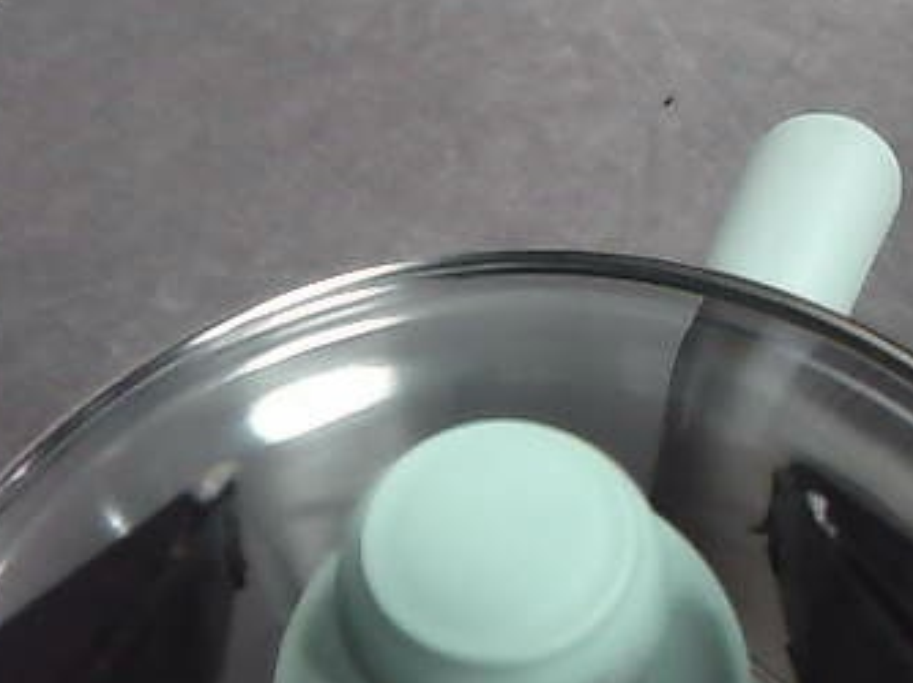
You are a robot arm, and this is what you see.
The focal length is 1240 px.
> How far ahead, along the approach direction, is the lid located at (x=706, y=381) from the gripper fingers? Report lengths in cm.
6.7
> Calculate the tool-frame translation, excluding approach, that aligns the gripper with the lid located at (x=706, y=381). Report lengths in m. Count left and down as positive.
-0.030, 0.021
